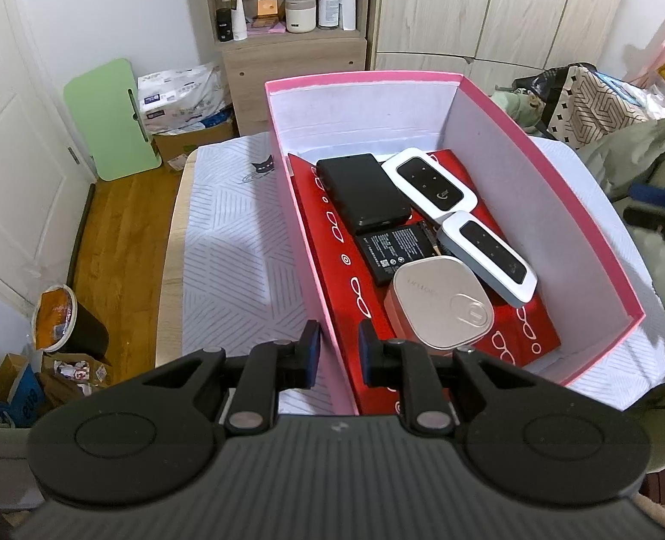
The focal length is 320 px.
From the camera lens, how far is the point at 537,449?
45 mm

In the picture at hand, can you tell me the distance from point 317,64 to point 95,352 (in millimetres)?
1198

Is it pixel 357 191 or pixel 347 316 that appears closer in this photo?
pixel 347 316

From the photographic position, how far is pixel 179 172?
127.9cm

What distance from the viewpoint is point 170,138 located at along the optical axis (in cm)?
109.6

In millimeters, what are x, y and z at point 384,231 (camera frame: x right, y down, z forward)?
(45, -33, 271)

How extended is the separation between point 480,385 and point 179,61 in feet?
4.683

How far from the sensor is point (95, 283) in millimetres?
1028

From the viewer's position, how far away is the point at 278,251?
279mm

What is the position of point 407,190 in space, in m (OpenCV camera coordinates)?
(0.072, -0.076, 0.296)

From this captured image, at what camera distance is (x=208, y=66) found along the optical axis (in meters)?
0.933

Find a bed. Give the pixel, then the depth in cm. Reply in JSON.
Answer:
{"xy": [228, 228], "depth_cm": 29.1}

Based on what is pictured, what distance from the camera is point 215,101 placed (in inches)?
40.44

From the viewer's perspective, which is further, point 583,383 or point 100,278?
point 100,278

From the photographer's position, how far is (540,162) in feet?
0.699

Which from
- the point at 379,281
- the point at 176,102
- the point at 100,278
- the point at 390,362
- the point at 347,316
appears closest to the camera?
the point at 390,362

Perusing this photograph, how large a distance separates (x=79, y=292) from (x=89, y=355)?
1.139 ft

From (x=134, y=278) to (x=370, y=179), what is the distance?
3.605 feet
